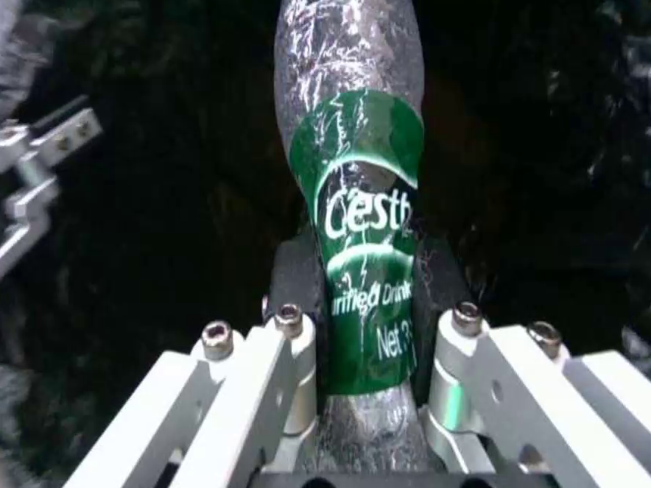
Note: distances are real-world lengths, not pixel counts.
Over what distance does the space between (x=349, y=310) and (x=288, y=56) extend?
6.5 cm

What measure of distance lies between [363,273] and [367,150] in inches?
1.04

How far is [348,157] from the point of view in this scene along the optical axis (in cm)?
10.3

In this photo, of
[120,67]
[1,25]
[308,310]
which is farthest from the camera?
[120,67]

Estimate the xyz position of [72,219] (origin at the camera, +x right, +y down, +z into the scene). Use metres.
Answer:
(-0.135, -0.010, 0.189)

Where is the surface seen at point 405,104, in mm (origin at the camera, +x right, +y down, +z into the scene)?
(24, -32, 109)

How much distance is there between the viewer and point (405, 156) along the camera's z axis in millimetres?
107

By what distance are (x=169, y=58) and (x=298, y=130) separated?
14.0cm

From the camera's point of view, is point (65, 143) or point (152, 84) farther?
point (152, 84)

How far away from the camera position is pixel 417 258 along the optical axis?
0.103 metres

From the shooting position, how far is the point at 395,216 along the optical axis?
0.102 meters

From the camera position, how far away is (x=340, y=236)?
0.101 metres

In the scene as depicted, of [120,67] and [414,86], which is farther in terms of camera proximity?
[120,67]

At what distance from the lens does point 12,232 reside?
15.1 centimetres

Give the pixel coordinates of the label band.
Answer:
(367, 270)

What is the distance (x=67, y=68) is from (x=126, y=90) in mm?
29

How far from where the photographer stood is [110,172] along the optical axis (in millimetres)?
205

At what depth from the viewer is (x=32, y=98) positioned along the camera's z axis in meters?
0.166
